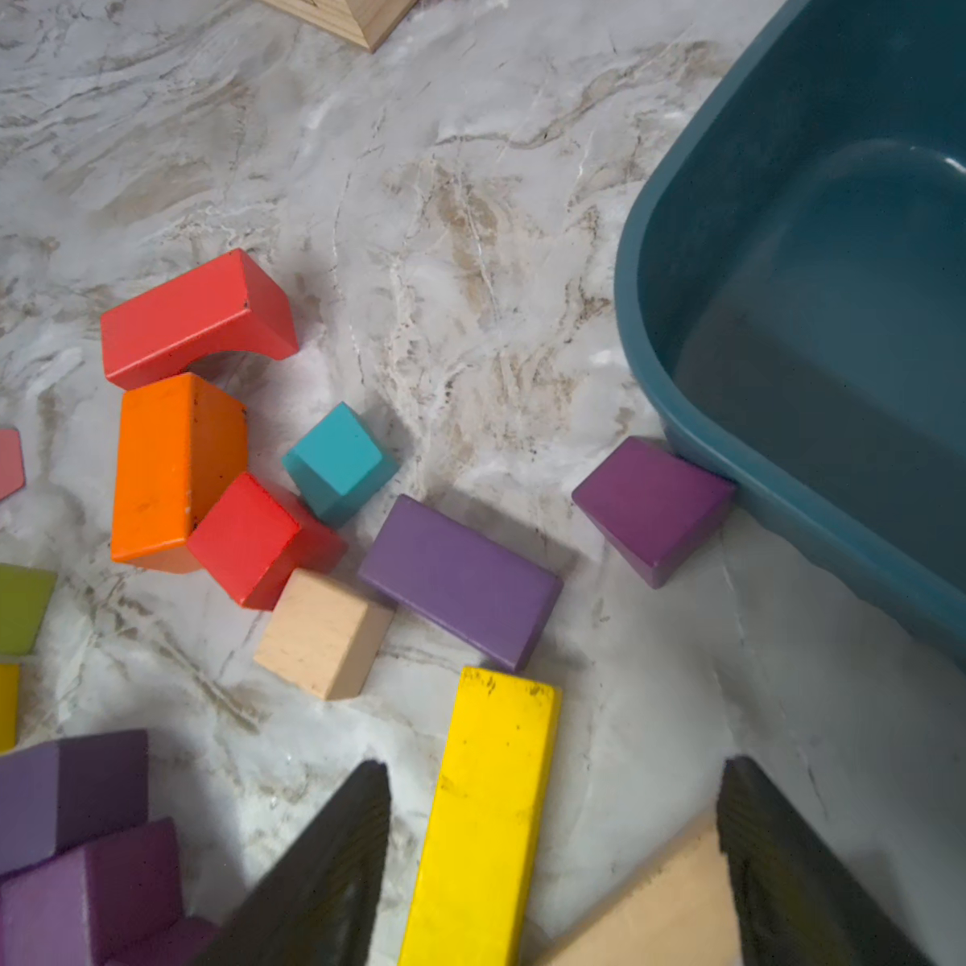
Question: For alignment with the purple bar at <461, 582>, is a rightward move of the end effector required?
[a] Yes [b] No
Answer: b

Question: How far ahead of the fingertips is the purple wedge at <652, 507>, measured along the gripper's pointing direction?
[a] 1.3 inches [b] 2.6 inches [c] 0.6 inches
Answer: b

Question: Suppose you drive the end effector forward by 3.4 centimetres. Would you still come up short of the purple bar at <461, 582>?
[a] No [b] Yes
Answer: b

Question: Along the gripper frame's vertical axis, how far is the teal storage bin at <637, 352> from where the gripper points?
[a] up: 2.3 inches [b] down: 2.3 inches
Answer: a

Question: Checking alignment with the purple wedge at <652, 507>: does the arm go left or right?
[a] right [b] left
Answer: a

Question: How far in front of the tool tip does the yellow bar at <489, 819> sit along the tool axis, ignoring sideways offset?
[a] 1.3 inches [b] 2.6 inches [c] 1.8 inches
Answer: a

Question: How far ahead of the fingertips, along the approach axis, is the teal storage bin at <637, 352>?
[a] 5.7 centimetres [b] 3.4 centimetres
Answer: a

